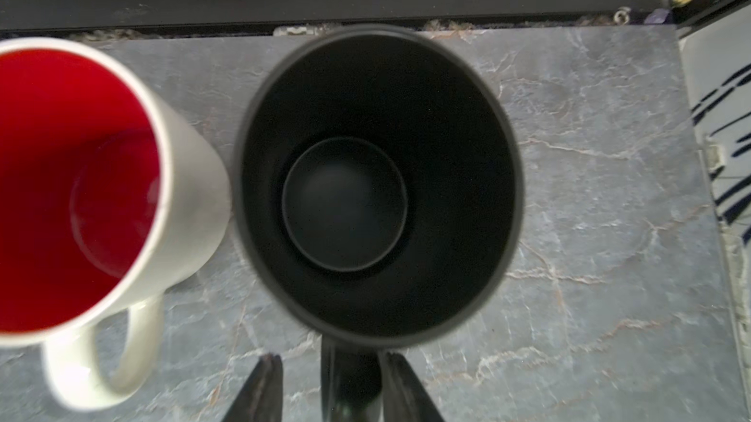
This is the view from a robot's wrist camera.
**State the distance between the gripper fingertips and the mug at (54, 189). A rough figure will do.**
around 152 mm

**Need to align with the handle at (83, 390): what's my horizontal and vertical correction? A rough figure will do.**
left 82 mm, then down 15 mm

